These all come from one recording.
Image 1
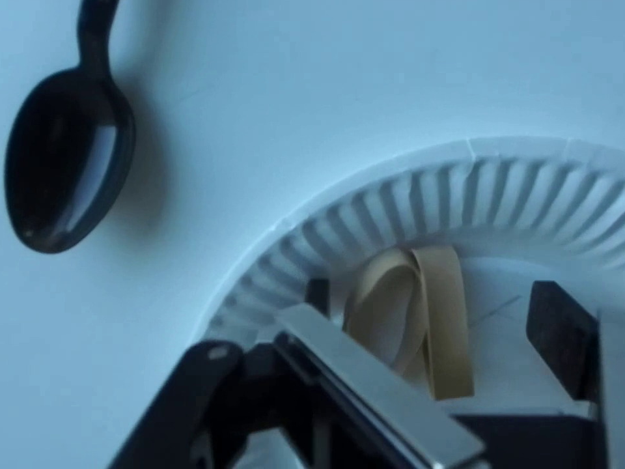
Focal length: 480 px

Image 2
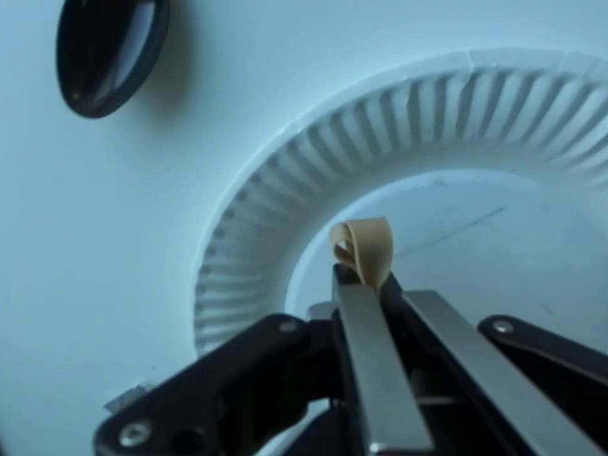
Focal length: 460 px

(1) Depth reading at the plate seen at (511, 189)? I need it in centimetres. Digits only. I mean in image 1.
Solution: 14.1
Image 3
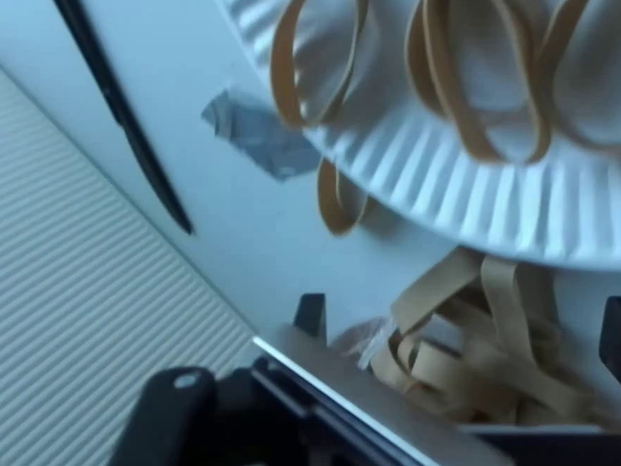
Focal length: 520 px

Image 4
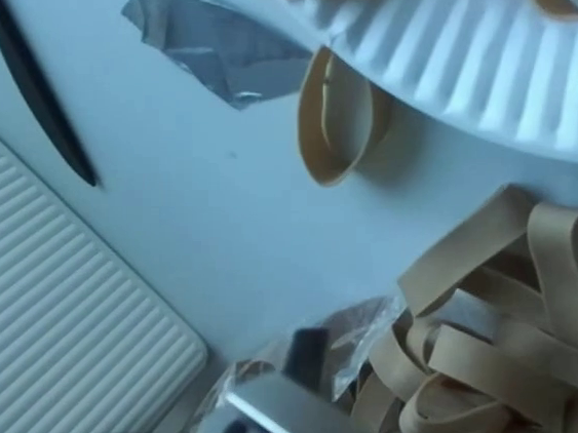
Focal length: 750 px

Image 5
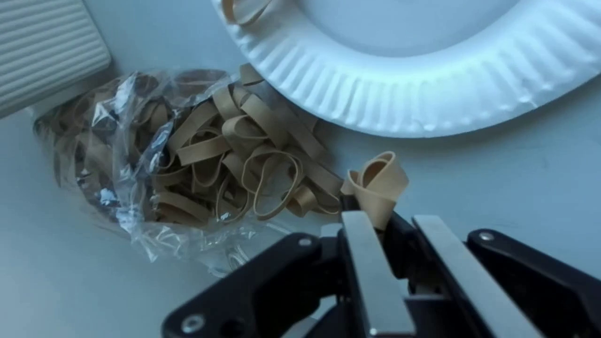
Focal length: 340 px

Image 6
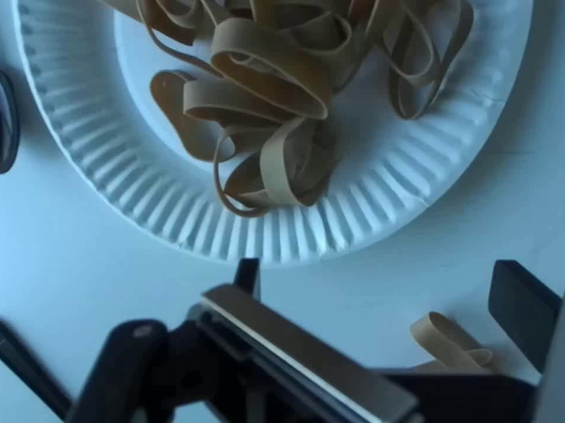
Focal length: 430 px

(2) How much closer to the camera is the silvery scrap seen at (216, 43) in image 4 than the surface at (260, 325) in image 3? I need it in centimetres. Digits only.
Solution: 11.7
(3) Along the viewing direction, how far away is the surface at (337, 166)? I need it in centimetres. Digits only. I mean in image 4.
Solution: 24.0
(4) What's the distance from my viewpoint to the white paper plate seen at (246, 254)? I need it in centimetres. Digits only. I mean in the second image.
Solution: 19.4
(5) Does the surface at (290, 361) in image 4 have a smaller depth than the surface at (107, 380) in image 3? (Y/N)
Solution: Y
